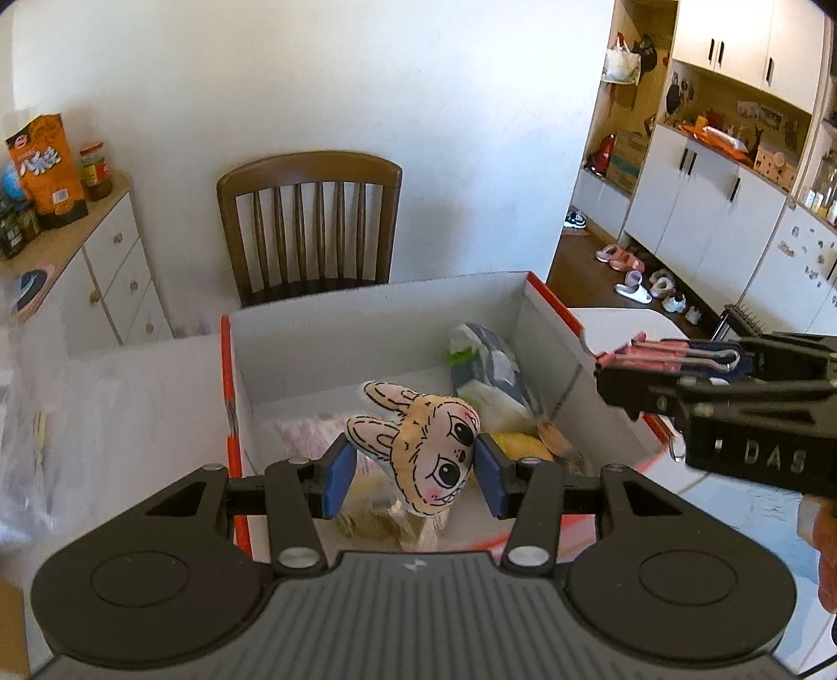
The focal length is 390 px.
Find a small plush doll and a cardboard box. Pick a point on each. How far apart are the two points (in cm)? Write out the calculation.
Small plush doll: at (425, 449), depth ≈ 13.9 cm
Cardboard box: at (297, 357), depth ≈ 32.6 cm
Gap in the image plane ≈ 10.8 cm
Depth gap = 32.6 - 13.9 = 18.7 cm
Total distance = sqrt(gap in the image plane^2 + depth gap^2) = sqrt(10.8^2 + 18.7^2) = 21.6 cm
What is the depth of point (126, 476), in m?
0.27
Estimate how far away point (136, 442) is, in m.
0.29
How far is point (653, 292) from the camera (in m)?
2.03
